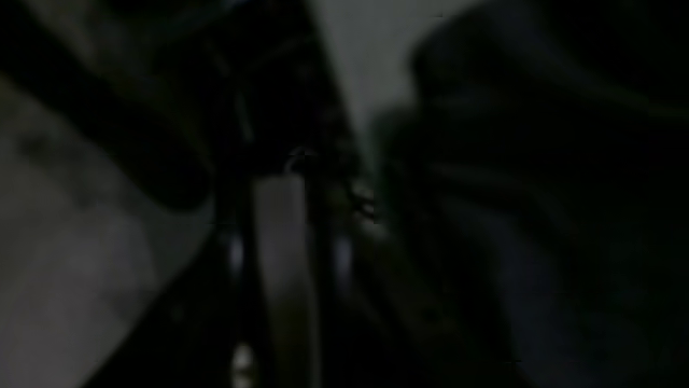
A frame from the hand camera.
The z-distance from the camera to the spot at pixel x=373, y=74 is 20.2 centimetres.
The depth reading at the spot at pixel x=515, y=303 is 17.7 centimetres.
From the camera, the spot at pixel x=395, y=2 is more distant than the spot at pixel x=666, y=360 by 3.6 centimetres.
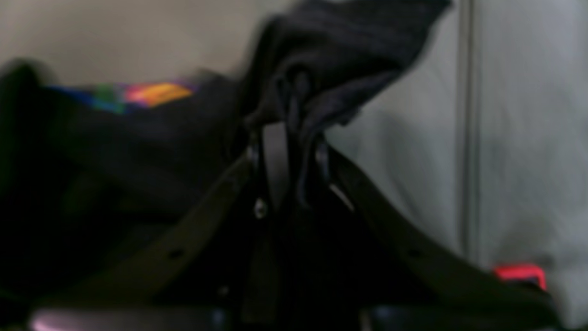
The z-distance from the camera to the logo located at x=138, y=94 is 20.0 centimetres.
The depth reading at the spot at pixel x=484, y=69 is 18.0 centimetres.
